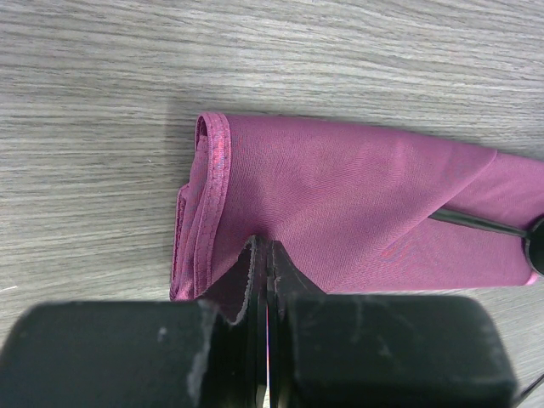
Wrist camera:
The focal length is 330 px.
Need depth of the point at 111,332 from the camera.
The estimated depth of the point at 111,332 from the camera is 3.2cm.
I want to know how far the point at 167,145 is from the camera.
The distance between the lens and the point at 167,145 is 12.9cm.
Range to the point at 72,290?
The image puts the point at 72,290 at a depth of 13.5cm.
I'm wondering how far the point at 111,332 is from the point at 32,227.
Taking depth into account, the point at 32,227 and the point at 111,332 are 11.5cm apart.
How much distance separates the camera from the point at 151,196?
In camera coordinates, the point at 151,196 has a depth of 13.4cm.
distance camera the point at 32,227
Along the camera's viewing axis, the point at 32,227 is 12.1cm out.
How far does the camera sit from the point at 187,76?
The point at 187,76 lies at roughly 12.3cm from the camera.
